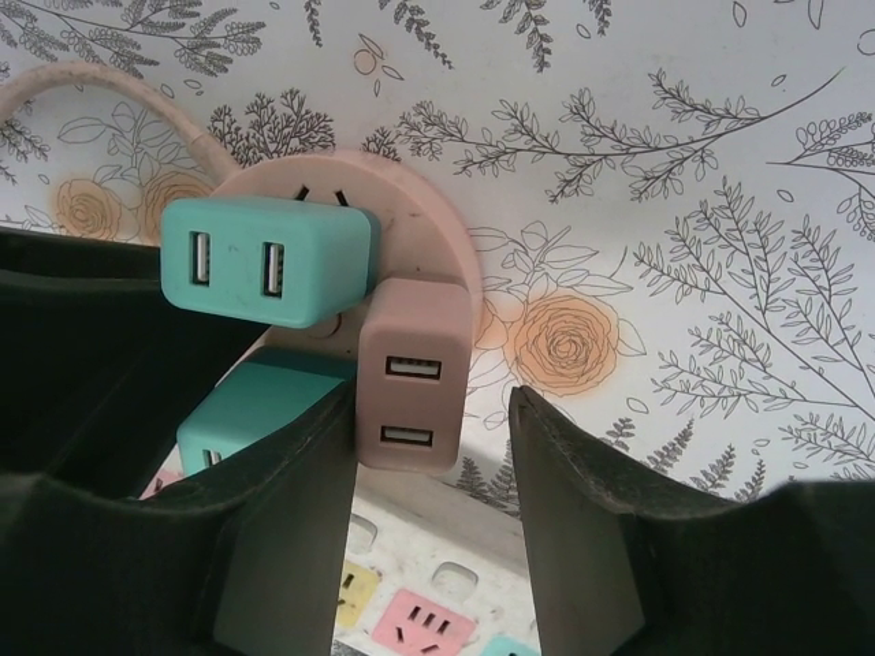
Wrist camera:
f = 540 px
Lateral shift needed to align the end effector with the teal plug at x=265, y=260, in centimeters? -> Left: 3.7 centimeters.
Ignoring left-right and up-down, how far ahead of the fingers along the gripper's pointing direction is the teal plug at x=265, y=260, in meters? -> 0.006 meters.
